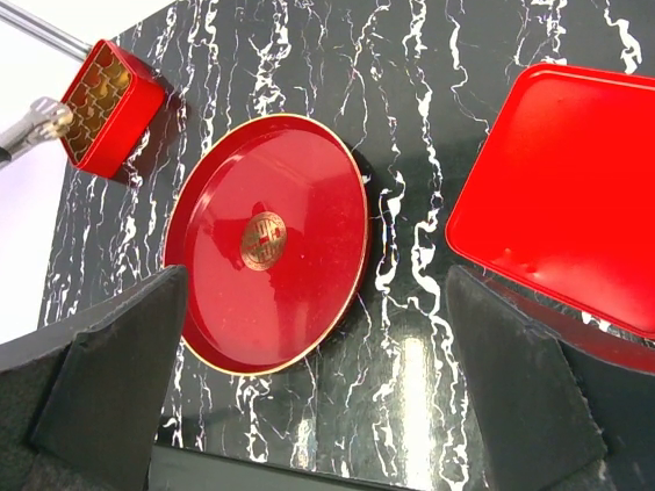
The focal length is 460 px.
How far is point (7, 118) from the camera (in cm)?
84.0
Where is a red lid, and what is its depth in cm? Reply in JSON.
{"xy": [573, 206], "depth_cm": 36.6}
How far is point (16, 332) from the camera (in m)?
0.808
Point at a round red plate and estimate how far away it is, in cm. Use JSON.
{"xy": [267, 232], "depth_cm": 53.6}
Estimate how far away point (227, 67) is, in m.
0.666
